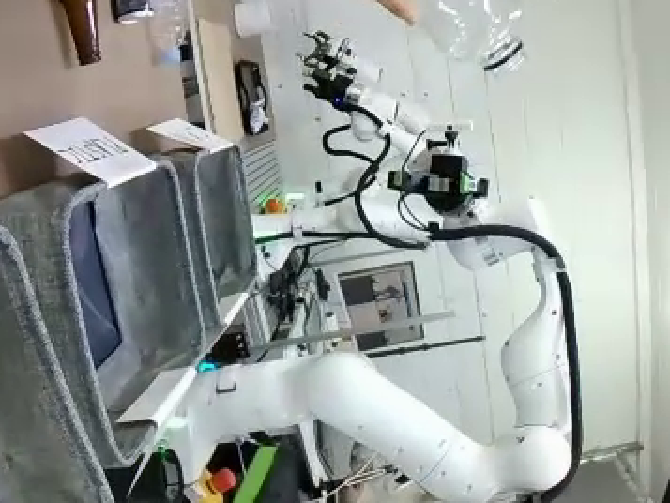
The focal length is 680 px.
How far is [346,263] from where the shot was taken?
3.192 metres

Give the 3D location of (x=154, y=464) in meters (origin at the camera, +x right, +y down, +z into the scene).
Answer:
(-0.271, 0.306, 0.946)

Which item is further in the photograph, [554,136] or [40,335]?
[554,136]

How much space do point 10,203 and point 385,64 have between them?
3.166 m

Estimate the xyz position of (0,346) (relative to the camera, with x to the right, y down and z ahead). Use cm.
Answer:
(-23.0, 6.0, 42.5)

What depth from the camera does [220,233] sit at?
1.105 meters

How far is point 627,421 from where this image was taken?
3.869 meters

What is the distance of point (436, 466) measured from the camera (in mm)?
996

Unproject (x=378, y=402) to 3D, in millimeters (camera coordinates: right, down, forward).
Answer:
(63, 229, 1015)

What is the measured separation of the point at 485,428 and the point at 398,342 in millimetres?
903

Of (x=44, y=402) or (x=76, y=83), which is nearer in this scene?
(x=44, y=402)

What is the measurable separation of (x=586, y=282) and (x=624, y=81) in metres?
1.155

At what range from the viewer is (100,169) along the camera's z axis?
0.564 m

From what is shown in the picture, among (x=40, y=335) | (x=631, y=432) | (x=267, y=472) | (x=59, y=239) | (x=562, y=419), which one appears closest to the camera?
(x=267, y=472)

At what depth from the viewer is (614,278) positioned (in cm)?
363.9

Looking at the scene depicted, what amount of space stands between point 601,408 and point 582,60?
2.079 meters

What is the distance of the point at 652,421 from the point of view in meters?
3.738

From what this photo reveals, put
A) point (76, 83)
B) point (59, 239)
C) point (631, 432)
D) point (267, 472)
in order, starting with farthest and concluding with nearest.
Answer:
1. point (631, 432)
2. point (76, 83)
3. point (59, 239)
4. point (267, 472)

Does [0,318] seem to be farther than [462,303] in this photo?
No

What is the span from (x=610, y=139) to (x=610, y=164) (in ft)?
0.448

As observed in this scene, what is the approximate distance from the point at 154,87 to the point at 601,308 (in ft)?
10.794

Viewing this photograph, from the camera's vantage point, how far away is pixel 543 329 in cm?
108.4

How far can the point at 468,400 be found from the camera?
12.053 ft
